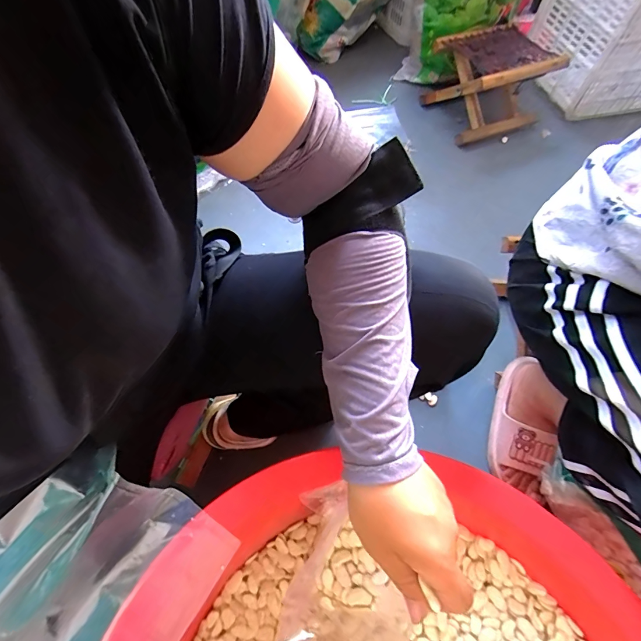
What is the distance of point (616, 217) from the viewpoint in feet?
1.241

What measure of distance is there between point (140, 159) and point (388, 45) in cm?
153.3

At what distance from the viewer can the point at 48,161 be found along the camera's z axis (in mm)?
150

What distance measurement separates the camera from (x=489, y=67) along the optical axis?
886 millimetres

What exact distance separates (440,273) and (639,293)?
22.4 cm

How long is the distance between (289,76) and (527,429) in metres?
0.614

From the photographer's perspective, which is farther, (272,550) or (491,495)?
(272,550)

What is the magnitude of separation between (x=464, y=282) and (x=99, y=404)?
12.80 inches

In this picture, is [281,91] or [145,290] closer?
[145,290]

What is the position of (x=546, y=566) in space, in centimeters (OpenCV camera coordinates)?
(25.2, 27.5, 39.6)

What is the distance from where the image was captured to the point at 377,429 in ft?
0.861

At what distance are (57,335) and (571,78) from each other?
145.9 centimetres

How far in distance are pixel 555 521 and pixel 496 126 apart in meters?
1.048

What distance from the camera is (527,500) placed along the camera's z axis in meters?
0.396

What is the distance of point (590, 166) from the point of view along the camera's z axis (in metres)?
0.440

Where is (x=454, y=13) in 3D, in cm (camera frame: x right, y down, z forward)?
(37.3, -85.1, 98.4)

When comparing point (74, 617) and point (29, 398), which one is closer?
point (29, 398)

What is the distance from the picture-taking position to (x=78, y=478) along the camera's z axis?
1.268 ft

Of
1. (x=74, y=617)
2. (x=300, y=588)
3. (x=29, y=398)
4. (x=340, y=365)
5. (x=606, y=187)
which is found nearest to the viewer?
(x=29, y=398)

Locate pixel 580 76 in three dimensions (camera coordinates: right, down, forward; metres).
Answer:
(0.762, -0.718, 1.041)

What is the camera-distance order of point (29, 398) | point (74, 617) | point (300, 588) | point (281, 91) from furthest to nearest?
point (300, 588)
point (74, 617)
point (281, 91)
point (29, 398)

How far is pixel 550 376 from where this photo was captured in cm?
47.2

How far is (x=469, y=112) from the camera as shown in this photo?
1014 mm
